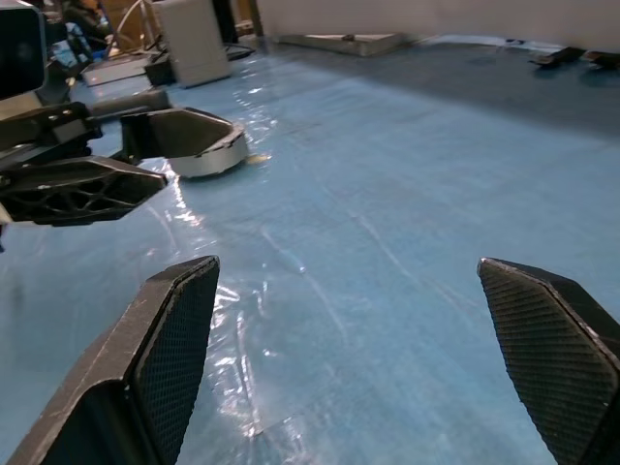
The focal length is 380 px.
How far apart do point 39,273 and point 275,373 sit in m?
0.242

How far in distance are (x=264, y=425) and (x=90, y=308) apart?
16.2cm

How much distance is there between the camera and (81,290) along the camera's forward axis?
0.285 metres

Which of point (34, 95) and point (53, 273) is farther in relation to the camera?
point (53, 273)

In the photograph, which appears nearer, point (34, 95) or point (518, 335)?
point (518, 335)

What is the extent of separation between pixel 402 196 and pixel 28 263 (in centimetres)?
32.9

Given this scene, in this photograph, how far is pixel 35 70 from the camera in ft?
0.580

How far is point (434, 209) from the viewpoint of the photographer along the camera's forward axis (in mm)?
297

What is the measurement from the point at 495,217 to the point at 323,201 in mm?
137

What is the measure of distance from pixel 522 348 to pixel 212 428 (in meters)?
0.146

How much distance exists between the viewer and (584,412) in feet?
0.214

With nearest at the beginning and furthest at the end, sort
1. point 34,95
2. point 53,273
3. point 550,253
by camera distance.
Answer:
point 34,95 → point 550,253 → point 53,273

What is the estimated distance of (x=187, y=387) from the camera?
0.079 metres

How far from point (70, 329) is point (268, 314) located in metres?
0.134

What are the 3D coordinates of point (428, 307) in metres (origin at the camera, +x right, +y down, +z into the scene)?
(0.071, 0.042, 0.217)

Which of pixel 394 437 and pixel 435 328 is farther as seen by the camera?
pixel 435 328

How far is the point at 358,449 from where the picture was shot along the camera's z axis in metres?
0.160

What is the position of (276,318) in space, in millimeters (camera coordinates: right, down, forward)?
(-16, 50, 229)

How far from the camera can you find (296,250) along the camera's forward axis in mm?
282

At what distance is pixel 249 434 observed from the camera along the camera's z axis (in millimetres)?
173

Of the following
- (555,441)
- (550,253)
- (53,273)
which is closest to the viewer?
(555,441)

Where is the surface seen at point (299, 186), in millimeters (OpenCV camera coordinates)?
(-4, -46, 365)

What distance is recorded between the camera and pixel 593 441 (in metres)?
0.063
